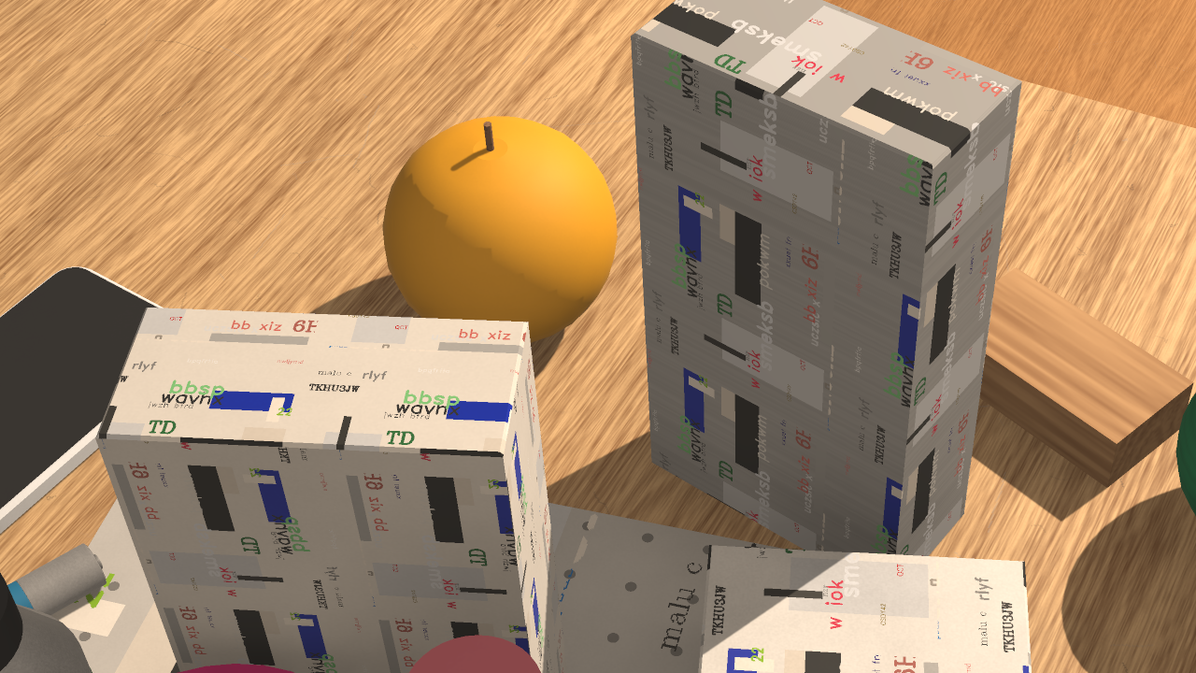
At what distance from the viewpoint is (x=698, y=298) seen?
53.4 cm

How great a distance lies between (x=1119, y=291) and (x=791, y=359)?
178 millimetres

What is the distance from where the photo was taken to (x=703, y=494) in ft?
1.95

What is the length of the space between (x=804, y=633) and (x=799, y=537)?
6.7 cm

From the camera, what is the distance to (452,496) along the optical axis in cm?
40.7

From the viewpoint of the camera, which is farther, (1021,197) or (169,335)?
(1021,197)

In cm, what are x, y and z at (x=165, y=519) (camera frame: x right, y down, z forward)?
(-9.6, 4.1, 42.3)

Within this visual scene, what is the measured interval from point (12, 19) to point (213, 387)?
437 millimetres

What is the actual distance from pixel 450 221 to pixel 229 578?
18.7 centimetres

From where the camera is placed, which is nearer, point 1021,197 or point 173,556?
point 173,556

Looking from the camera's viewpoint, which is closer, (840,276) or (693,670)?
(840,276)

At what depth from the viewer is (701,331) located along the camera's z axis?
54.2cm

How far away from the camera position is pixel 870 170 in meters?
0.46

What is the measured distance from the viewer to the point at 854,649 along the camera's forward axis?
505 millimetres

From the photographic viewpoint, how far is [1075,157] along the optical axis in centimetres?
69.7

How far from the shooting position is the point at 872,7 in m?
2.06

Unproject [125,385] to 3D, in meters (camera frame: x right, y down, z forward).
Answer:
(-0.103, 0.011, 0.415)
